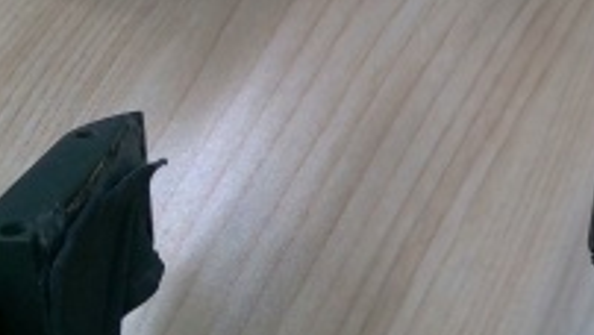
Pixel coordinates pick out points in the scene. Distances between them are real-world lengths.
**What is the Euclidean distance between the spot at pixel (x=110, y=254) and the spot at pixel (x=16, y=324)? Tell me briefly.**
16 millimeters or so.

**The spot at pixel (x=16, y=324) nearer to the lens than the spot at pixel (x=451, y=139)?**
Yes.

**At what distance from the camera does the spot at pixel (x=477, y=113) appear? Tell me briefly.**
153 millimeters from the camera.

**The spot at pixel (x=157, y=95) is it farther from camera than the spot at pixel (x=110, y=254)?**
Yes.

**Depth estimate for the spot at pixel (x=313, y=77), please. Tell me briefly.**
Somewhere near 152 millimeters.

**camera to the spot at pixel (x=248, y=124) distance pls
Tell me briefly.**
146 millimeters from the camera.

